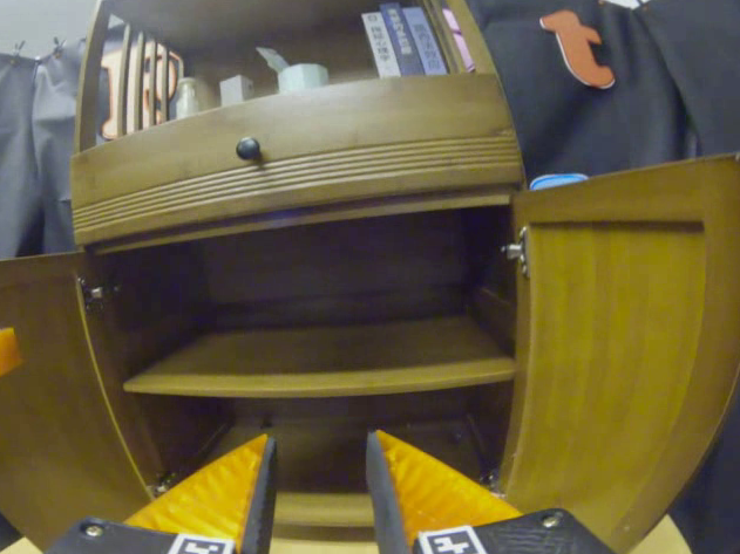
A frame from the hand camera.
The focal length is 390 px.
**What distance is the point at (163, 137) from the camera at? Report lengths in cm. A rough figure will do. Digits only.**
34

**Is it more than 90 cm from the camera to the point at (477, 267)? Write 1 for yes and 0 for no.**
0

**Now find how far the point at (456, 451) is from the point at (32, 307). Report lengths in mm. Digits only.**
668

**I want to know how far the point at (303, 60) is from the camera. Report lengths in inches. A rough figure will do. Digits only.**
27

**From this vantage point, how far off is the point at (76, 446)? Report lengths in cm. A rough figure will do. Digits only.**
31

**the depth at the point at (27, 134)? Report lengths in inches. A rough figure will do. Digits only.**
23

